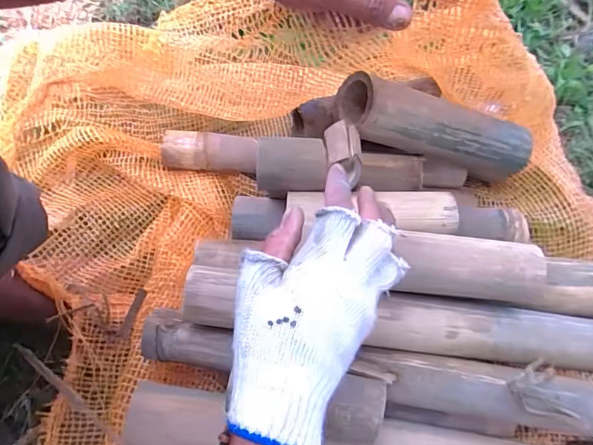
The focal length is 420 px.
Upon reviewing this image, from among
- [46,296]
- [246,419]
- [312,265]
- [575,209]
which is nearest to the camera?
[246,419]

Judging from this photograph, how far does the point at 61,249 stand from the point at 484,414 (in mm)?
490

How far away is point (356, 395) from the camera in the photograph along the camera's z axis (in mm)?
356

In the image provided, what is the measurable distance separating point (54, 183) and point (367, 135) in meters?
0.402

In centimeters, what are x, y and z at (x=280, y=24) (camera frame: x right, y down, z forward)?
(-1.3, -16.0, 34.1)

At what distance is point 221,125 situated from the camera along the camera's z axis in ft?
1.960

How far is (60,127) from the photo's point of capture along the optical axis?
559mm

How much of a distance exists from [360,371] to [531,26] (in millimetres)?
732

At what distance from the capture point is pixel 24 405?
1.460ft

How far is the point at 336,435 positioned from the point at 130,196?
38.1cm

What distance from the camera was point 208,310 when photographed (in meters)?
0.382

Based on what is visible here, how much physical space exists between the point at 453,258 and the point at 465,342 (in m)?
0.085

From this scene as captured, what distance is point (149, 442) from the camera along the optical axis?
376mm

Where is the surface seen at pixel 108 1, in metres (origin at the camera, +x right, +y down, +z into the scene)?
(-0.277, -0.326, 0.625)

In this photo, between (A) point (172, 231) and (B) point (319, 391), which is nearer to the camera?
(B) point (319, 391)

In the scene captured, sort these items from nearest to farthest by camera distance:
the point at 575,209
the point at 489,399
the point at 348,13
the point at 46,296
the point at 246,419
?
the point at 246,419, the point at 348,13, the point at 489,399, the point at 46,296, the point at 575,209

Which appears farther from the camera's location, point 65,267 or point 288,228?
point 65,267

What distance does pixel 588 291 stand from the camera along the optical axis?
441 millimetres

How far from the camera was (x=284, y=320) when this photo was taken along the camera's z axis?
0.834ft

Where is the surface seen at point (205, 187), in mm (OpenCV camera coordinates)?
(-113, -43, 526)

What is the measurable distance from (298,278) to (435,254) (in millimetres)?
171

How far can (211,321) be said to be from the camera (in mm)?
391

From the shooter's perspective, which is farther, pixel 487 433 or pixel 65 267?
pixel 65 267
